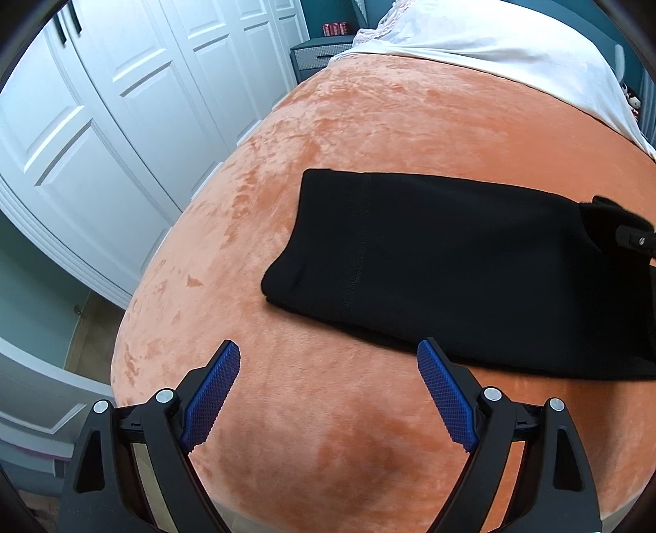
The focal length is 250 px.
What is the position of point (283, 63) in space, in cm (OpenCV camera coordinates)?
(-29.7, -136.3, 118.8)

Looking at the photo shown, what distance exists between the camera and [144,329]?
0.235 meters

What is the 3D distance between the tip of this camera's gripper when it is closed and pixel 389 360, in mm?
80

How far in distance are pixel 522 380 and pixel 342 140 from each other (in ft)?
1.263

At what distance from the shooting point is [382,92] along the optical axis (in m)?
0.447

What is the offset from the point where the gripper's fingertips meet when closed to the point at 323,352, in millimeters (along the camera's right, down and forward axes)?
(-5, 28, 68)

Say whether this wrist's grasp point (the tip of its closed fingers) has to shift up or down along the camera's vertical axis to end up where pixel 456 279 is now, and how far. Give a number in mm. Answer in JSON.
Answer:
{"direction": "up", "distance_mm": 31}

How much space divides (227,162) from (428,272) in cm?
36.3

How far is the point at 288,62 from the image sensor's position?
4.021ft

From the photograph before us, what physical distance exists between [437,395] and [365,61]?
0.942 m

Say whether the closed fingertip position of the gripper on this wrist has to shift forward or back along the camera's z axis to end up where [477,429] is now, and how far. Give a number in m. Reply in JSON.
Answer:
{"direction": "back", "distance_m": 0.073}

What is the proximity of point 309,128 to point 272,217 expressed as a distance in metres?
0.213

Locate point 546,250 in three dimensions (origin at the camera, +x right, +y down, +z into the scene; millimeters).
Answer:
(228, -26, 193)

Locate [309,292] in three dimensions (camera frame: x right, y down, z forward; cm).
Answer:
(-1.6, 1.4, 20.4)

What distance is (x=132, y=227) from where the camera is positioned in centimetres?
69.6

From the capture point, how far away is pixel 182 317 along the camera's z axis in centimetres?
23.3

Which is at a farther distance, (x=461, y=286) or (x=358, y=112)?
(x=358, y=112)

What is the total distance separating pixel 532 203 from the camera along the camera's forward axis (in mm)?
212

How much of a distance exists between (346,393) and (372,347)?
4.3 cm

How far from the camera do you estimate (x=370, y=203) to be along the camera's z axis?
24.1 cm

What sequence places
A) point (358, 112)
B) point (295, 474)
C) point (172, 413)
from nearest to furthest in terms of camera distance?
1. point (172, 413)
2. point (295, 474)
3. point (358, 112)

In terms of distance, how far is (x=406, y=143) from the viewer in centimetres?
33.1

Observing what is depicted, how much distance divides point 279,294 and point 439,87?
2.051 feet

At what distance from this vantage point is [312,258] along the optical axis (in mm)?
224

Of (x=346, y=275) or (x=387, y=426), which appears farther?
(x=346, y=275)

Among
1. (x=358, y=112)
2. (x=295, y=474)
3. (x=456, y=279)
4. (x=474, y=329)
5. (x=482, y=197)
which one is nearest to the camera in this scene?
(x=295, y=474)

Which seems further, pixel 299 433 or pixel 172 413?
pixel 299 433
